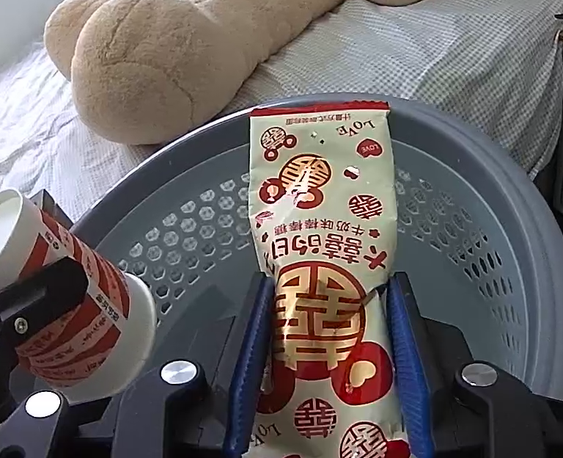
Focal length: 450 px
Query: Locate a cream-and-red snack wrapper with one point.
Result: (328, 243)
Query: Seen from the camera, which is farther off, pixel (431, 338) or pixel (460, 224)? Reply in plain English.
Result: Pixel (460, 224) is the more distant one.
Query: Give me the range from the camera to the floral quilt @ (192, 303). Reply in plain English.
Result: I don't see the floral quilt anywhere in the frame.
